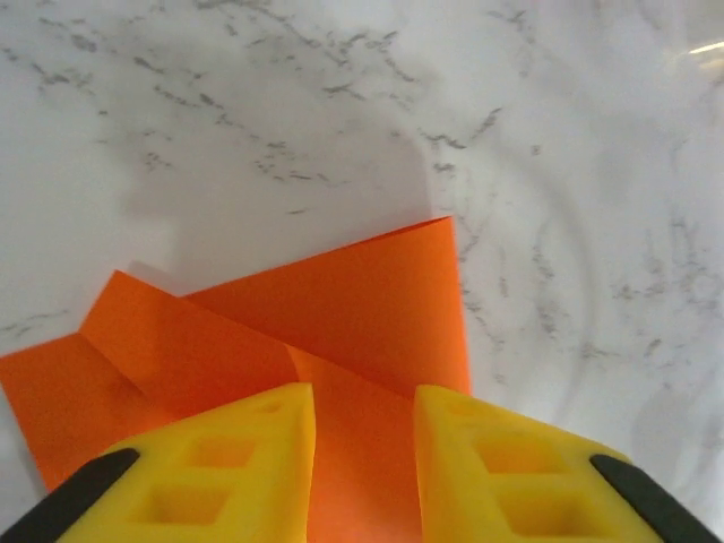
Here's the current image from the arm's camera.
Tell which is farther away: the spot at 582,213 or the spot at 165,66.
the spot at 582,213
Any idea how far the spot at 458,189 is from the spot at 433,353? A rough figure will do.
44 millimetres
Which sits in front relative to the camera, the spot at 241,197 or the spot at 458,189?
the spot at 241,197
